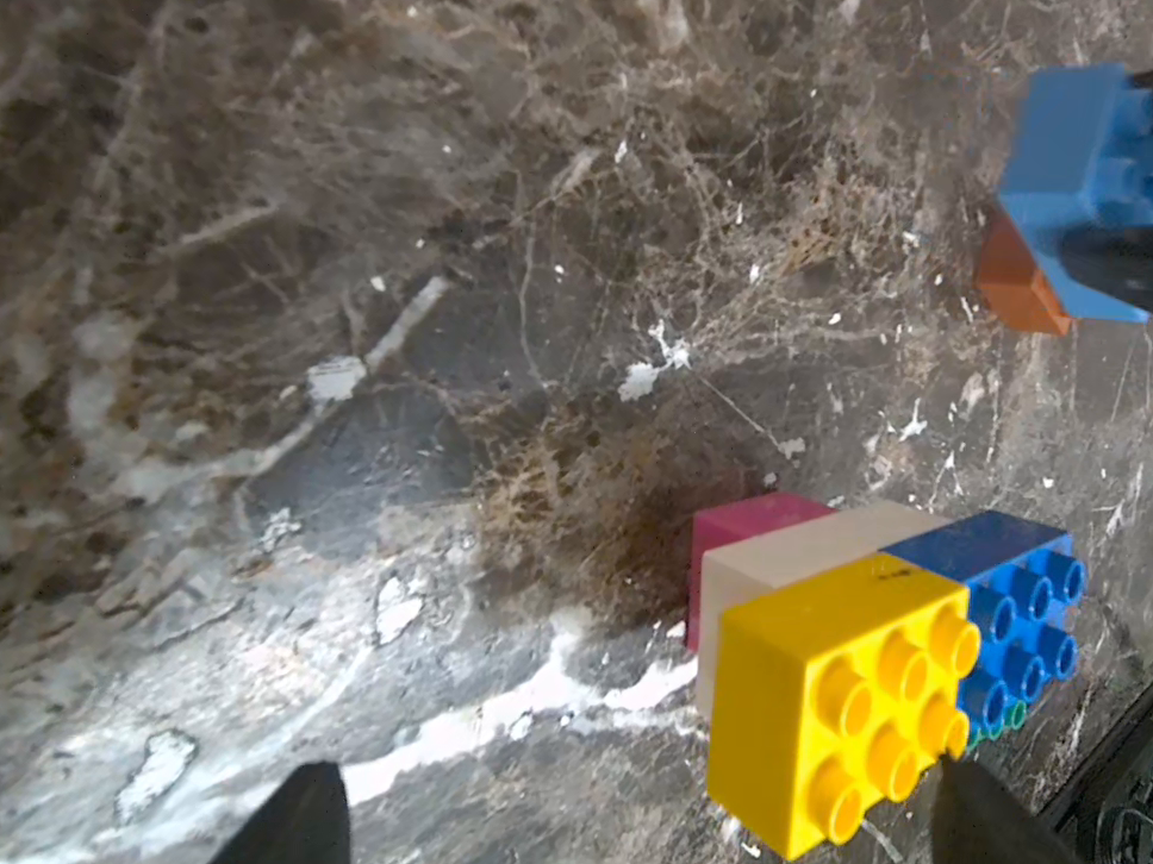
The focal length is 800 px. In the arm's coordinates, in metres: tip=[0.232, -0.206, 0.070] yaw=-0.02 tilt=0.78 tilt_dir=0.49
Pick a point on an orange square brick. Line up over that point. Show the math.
Orange square brick: pixel (1009, 279)
Spot straight below the gripper: (413, 630)
Error right in the image ≈ 0.191 m
Error up in the image ≈ 0.055 m
Image right, in the arm's axes = (cos(yaw), sin(yaw)) = (cos(-0.02), sin(-0.02)) = (1.000, -0.020)
Image up, in the arm's axes = (-sin(yaw), cos(yaw)) = (0.020, 1.000)
Move = error right × image right + error up × image up = 0.191 × (1.000, -0.020) + 0.055 × (0.020, 1.000) = (0.192, 0.051) m
Target = tip + move = (0.232, -0.206) + (0.192, 0.051) = (0.424, -0.155) m
Length of the move = √(0.192² + 0.051²) = 0.199 m
Lined up already (within 0.02 m)? 0.199 ≥ 0.02, so no
